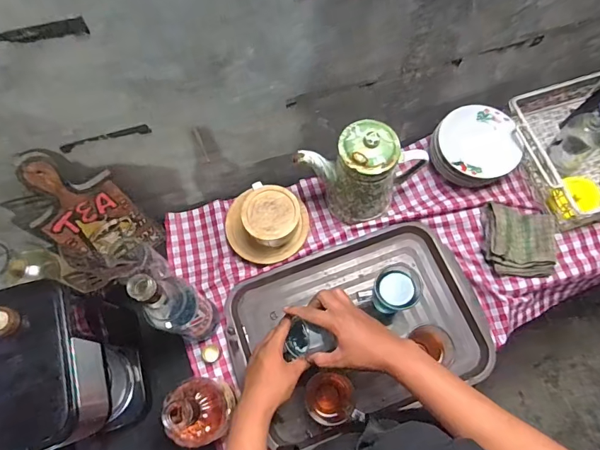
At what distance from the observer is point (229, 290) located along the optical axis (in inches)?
29.66

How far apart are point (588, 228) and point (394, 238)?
1.143 ft

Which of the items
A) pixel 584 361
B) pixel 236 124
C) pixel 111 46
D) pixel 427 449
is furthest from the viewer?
pixel 584 361

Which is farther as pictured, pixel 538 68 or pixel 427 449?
pixel 538 68

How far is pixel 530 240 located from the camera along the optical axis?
727 millimetres

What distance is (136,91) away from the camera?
1.709ft

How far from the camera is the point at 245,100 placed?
0.604 meters

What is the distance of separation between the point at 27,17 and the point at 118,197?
1.064ft

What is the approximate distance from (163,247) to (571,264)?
753mm

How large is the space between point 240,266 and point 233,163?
191 millimetres

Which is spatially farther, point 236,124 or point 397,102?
point 397,102

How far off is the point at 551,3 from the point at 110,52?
24.12 inches

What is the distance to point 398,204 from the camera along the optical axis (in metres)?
0.812

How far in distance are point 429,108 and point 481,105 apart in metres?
0.097

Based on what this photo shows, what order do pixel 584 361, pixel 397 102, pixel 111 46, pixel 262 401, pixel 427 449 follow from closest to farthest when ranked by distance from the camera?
pixel 427 449 < pixel 111 46 < pixel 262 401 < pixel 397 102 < pixel 584 361

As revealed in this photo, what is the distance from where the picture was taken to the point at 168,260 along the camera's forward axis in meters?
0.780

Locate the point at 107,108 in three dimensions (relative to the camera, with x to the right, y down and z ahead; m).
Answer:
(-0.252, -0.152, 0.533)

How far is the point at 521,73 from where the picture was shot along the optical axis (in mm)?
752

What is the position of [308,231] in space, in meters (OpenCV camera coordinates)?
(0.015, 0.013, 0.776)

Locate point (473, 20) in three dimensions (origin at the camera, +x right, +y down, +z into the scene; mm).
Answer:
(249, -293, 585)

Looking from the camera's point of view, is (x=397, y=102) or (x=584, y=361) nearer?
(x=397, y=102)

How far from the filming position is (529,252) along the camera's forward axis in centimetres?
71.9

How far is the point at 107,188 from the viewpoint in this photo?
25.69 inches
